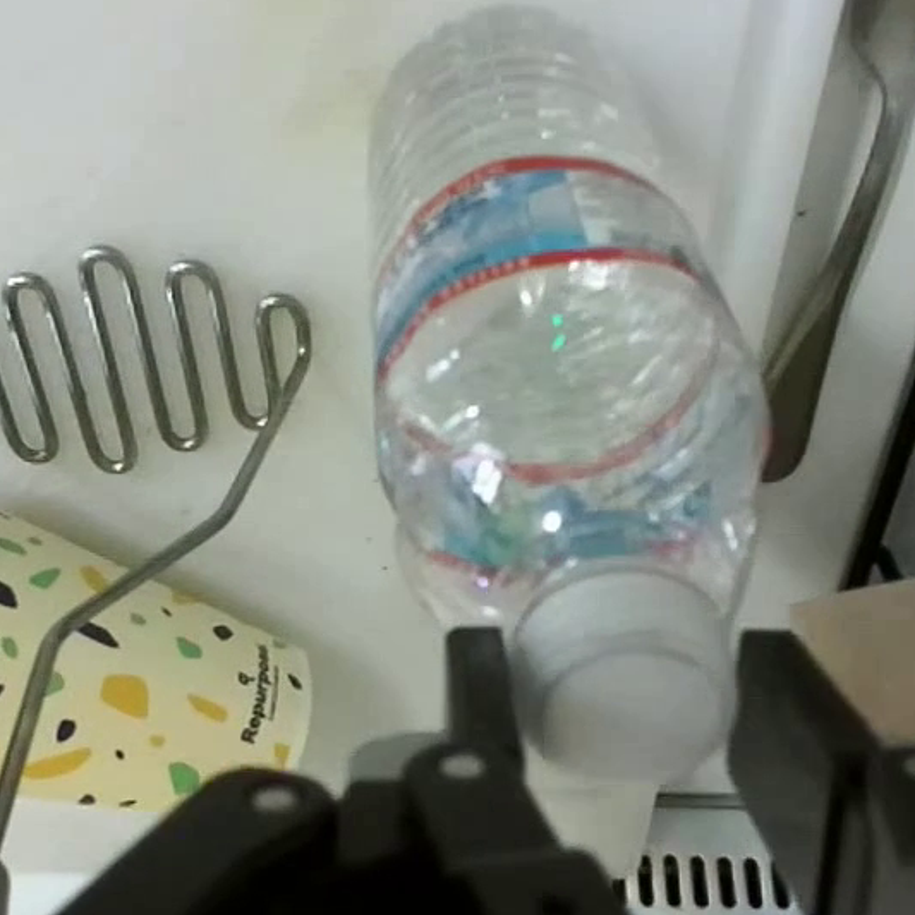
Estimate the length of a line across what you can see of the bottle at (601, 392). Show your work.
Real size ≈ 6.1 cm
Opposite edges: (377, 397), (760, 390)
Apparent size = √((760 - 377)² + (397 - 390)²) = 383 px
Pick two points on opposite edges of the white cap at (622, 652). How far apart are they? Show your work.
Real size ≈ 2.8 cm
Opposite edges: (622, 567), (622, 778)
Apparent size = 778 - 567 = 211 px
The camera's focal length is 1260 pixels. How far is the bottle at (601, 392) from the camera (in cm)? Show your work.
Distance = focal length · real size / apparent size = 1260 · 6.1 / 383 = 20.1 cm
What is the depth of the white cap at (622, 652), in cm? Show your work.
Distance = focal length · real size / apparent size = 1260 · 2.8 / 211 = 16.7 cm
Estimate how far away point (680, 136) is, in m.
0.32
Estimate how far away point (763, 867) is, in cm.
51.3
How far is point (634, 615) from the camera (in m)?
0.16
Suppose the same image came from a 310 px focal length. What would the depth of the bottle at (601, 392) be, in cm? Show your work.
Distance = focal length · real size / apparent size = 310 · 6.1 / 383 = 4.9 cm
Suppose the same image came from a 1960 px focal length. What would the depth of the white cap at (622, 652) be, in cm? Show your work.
Distance = focal length · real size / apparent size = 1960 · 2.8 / 211 = 26.0 cm
